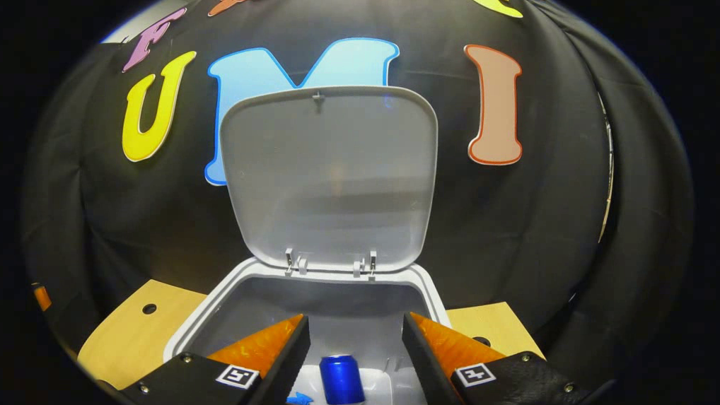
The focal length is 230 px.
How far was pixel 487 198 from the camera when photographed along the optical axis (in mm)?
414

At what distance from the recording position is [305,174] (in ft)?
0.617

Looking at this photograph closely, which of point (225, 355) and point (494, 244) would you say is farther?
point (494, 244)

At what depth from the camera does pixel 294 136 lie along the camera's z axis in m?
0.175

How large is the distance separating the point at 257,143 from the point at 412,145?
0.130 m

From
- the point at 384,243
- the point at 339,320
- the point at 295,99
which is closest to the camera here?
the point at 295,99

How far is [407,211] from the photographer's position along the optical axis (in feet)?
0.641

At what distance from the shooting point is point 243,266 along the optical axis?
21.5cm

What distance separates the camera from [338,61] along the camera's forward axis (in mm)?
310

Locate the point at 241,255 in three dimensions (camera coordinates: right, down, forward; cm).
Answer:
(-24.8, 12.2, 41.5)

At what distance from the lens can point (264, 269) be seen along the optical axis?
22.3cm

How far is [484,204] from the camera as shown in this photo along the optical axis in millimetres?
418

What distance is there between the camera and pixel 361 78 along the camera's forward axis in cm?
32.0

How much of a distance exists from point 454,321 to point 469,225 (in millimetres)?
272

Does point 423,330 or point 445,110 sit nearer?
point 423,330

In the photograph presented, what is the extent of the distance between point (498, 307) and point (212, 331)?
0.642 metres

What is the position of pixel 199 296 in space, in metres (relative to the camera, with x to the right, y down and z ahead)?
(-0.459, 0.291, 0.468)

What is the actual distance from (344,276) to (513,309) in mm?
601

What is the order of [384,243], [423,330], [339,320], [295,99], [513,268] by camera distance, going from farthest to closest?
[513,268], [339,320], [384,243], [295,99], [423,330]

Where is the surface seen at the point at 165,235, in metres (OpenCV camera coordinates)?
(-0.484, 0.078, 0.403)

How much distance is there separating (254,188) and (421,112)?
163mm

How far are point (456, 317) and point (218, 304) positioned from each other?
1.743 feet

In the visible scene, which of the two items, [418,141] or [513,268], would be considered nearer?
[418,141]
